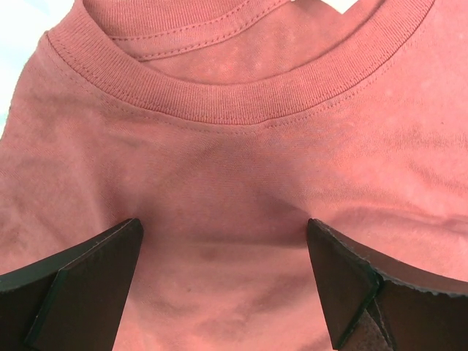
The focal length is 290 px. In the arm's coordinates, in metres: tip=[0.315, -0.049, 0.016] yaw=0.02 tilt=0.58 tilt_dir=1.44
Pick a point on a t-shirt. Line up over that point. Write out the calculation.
T-shirt: at (227, 122)
Going straight down, the gripper lands at: (221, 216)
Offset right in the image ≈ 0.003 m
Offset up in the image ≈ 0.051 m
Image right, in the arm's axes = (cos(yaw), sin(yaw)) = (cos(0.02), sin(0.02)) = (1.000, 0.020)
Image up, in the arm's axes = (-sin(yaw), cos(yaw)) = (-0.020, 1.000)
Move = offset right × image right + offset up × image up = 0.003 × (1.000, 0.020) + 0.051 × (-0.020, 1.000) = (0.002, 0.051) m
New position = tip + move = (0.315, -0.049) + (0.002, 0.051) = (0.317, 0.002) m
Length of the move = √(0.002² + 0.051²) = 0.051 m
Lined up already (within 0.02 m)? 0.051 ≥ 0.02, so no
